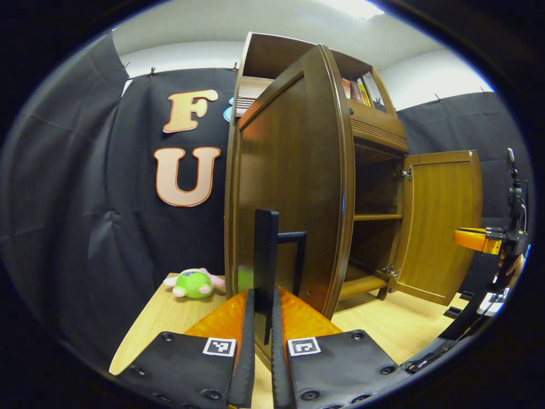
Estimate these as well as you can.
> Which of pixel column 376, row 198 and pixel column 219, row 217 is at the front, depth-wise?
pixel column 376, row 198
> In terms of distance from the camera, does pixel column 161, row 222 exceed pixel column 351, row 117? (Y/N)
Y
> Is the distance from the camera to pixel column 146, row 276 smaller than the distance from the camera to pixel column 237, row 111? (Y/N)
N
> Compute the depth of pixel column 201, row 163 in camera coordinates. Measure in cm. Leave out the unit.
78.3
